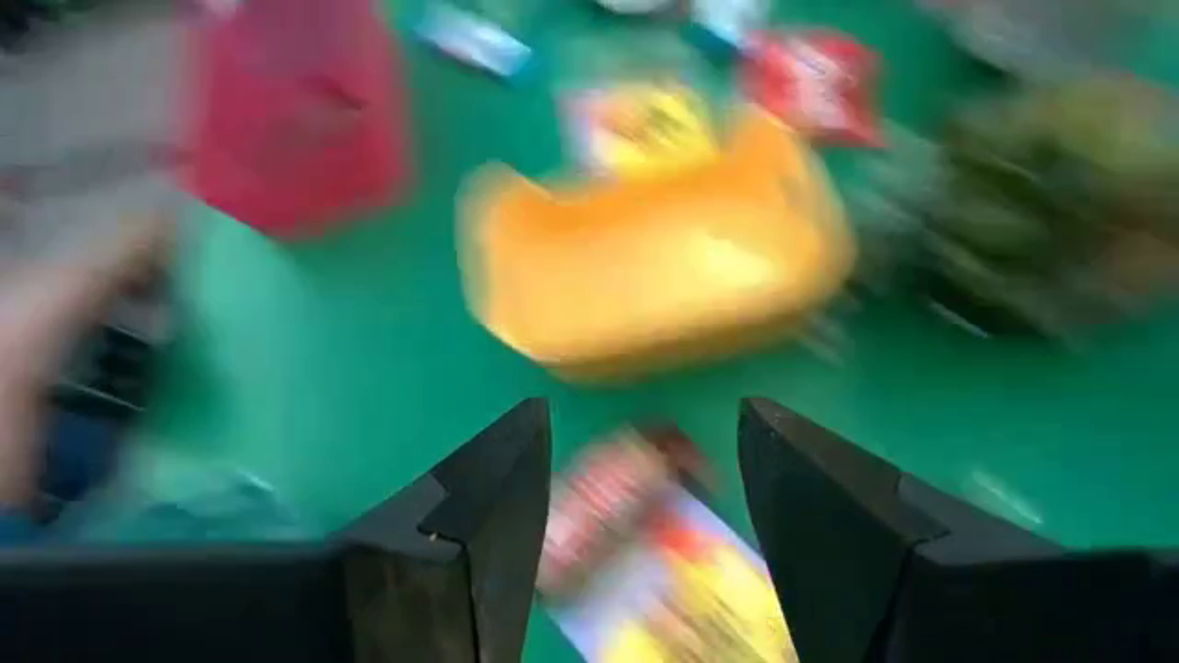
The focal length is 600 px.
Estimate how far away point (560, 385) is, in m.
0.304
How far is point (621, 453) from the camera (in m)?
0.263
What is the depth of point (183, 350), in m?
0.368
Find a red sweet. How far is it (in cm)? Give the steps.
Pixel: (807, 65)
Endpoints: (747, 88), (872, 88)
Size in the image = 872 - 747 = 125 px
True size: about 7.1 cm
Distance = focal length * true size / size in the image = 600 * 7.1 / 125 = 34.1 cm
